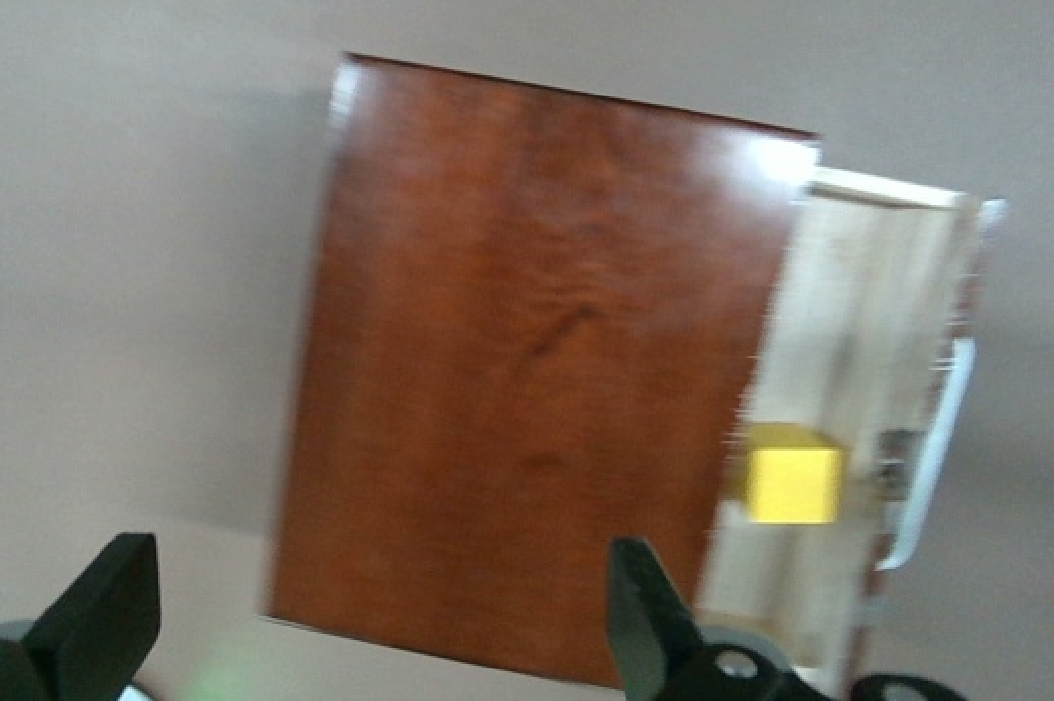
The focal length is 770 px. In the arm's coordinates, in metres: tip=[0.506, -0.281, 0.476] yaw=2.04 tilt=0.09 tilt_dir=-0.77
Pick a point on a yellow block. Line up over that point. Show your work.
Yellow block: at (792, 481)
Where the gripper would land: (451, 341)
Error right in the picture ≈ 0.213 m
Error up in the picture ≈ -0.101 m
Picture right, in the arm's axes = (cos(yaw), sin(yaw)) = (cos(2.04), sin(2.04)) = (-0.452, 0.892)
Picture up, in the arm's axes = (-sin(yaw), cos(yaw)) = (-0.892, -0.452)
Move = error right × picture right + error up × picture up = 0.213 × (-0.452, 0.892) + (-0.101) × (-0.892, -0.452) = (-0.006, 0.236) m
Target = tip + move = (0.506, -0.281) + (-0.006, 0.236) = (0.500, -0.045) m
Length of the move = √((-0.006)² + 0.236²) = 0.236 m
Lined up to begin with (within 0.02 m)? 0.236 ≥ 0.02, so no
